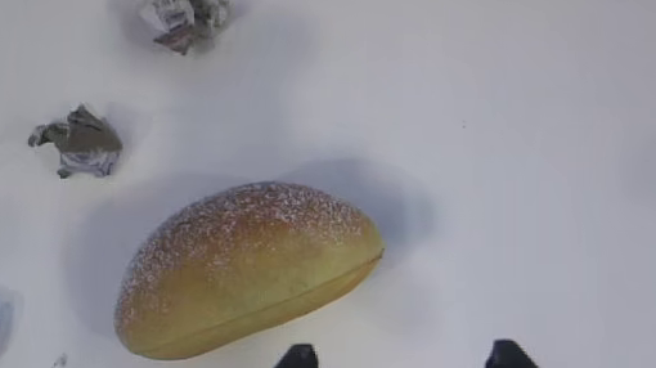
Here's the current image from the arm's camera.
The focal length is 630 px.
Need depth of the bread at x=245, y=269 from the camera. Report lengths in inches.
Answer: about 9.9 in
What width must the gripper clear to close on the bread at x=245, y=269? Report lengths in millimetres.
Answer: about 59 mm
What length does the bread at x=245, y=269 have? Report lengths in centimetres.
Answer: about 11.0 cm
